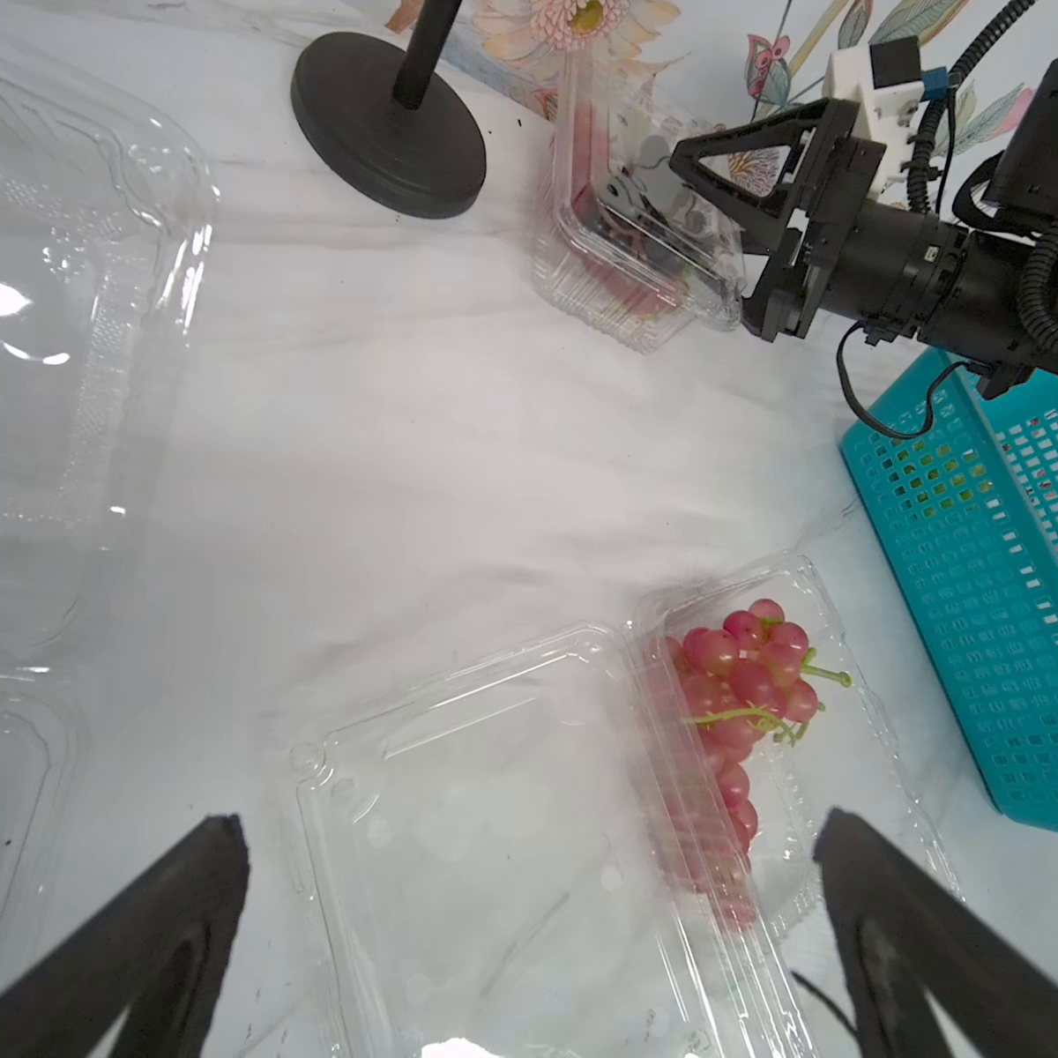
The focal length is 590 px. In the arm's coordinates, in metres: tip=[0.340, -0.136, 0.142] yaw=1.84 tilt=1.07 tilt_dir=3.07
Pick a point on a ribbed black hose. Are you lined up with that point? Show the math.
Ribbed black hose: at (1039, 324)
Spot straight below the gripper: (330, 857)
Error right in the picture ≈ 0.233 m
Error up in the picture ≈ 0.192 m
Picture right, in the arm's axes = (cos(yaw), sin(yaw)) = (cos(1.84), sin(1.84)) = (-0.266, 0.964)
Picture up, in the arm's axes = (-sin(yaw), cos(yaw)) = (-0.964, -0.266)
Move = error right × picture right + error up × picture up = 0.233 × (-0.266, 0.964) + 0.192 × (-0.964, -0.266) = (-0.247, 0.174) m
Goal = tip + move = (0.340, -0.136) + (-0.247, 0.174) = (0.093, 0.038) m
Distance to move = √((-0.247)² + 0.174²) = 0.302 m
Lined up (within 0.02 m)? 0.302 ≥ 0.02, so no
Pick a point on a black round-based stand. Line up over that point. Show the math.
Black round-based stand: at (387, 122)
Spot straight below the gripper: (330, 857)
Error right in the picture ≈ -0.028 m (measured parallel to the ground, though from here the point appears right of the landing spot)
Error up in the picture ≈ 0.322 m
Picture right, in the arm's axes = (cos(yaw), sin(yaw)) = (cos(1.84), sin(1.84)) = (-0.266, 0.964)
Picture up, in the arm's axes = (-sin(yaw), cos(yaw)) = (-0.964, -0.266)
Move = error right × picture right + error up × picture up = -0.028 × (-0.266, 0.964) + 0.322 × (-0.964, -0.266) = (-0.303, -0.113) m
Goal = tip + move = (0.340, -0.136) + (-0.303, -0.113) = (0.037, -0.249) m
Distance to move = √((-0.303)² + (-0.113)²) = 0.323 m
Already lined up (within 0.02 m)? 0.323 ≥ 0.02, so no
